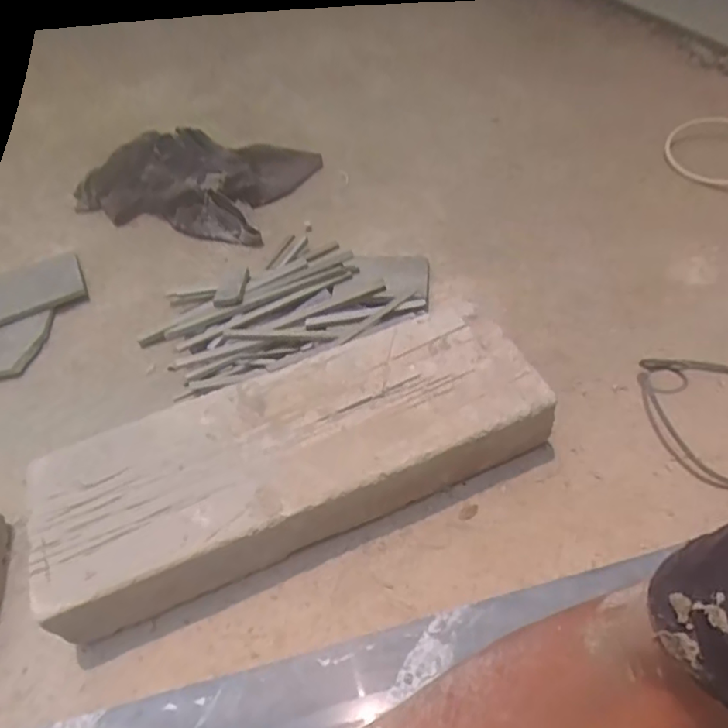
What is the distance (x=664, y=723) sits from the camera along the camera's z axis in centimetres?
29.7

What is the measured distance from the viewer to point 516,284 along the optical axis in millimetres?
984

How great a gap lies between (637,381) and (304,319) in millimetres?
483

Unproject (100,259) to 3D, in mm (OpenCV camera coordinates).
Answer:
(-498, -198, 1113)

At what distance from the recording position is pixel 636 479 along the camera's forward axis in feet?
2.369

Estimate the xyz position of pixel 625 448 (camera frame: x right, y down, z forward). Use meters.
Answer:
(0.332, 0.107, 0.749)

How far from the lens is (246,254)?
1.082 m

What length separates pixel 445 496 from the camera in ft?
2.383

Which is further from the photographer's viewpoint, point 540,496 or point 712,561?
point 540,496

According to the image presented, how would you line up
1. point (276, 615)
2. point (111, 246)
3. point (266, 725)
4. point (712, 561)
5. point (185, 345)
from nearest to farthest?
point (712, 561), point (266, 725), point (276, 615), point (185, 345), point (111, 246)

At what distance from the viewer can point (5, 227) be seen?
1.241 m

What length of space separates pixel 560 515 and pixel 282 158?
3.054 ft

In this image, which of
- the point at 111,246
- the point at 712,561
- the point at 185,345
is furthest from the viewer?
the point at 111,246

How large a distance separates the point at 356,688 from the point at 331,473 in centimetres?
21.3

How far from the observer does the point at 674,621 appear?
0.275m

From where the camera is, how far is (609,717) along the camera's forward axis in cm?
30.2

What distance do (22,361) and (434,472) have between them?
0.681m

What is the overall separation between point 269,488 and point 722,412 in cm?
58.8

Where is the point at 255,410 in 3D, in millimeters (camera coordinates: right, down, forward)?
(-129, 56, 702)

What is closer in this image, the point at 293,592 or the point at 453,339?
the point at 293,592

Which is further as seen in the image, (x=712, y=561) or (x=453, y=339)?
(x=453, y=339)

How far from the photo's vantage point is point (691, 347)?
2.706 feet

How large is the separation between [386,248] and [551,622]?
81.2cm
